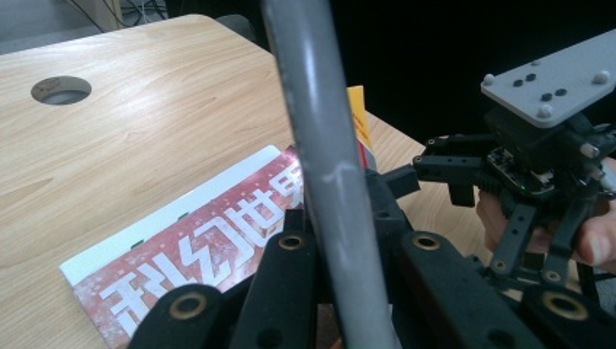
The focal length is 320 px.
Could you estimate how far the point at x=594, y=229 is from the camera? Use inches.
Around 6.7 in.
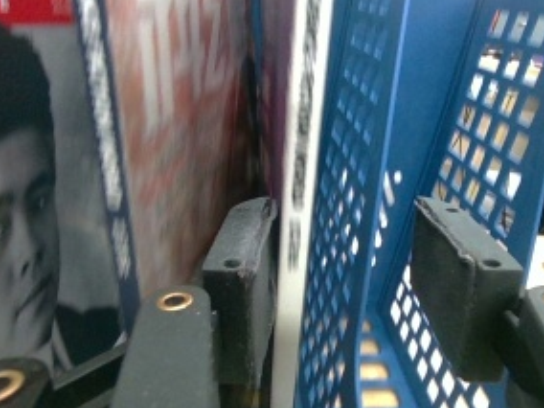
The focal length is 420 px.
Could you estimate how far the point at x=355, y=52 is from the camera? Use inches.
Around 8.8 in.
